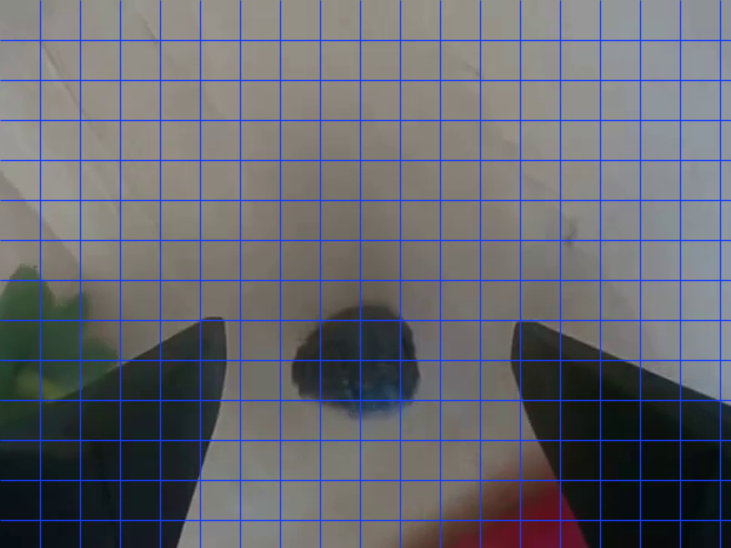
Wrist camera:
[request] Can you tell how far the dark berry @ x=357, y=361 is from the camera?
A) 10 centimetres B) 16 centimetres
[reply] A) 10 centimetres
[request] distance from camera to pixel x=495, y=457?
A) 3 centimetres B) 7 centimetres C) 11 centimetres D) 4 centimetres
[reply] C) 11 centimetres
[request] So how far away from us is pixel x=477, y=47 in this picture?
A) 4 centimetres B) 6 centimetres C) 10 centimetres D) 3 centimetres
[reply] C) 10 centimetres
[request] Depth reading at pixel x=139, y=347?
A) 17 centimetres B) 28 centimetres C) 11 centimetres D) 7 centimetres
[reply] C) 11 centimetres
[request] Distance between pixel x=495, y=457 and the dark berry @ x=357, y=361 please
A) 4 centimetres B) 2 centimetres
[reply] A) 4 centimetres
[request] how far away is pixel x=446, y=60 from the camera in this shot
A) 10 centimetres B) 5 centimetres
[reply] A) 10 centimetres
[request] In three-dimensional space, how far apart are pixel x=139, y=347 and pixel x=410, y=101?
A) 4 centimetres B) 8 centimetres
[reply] B) 8 centimetres
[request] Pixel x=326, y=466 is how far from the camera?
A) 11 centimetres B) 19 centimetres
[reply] A) 11 centimetres
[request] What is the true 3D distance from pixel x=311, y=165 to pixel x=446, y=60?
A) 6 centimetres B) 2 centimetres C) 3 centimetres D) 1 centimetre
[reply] C) 3 centimetres
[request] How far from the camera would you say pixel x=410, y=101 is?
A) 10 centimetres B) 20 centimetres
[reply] A) 10 centimetres
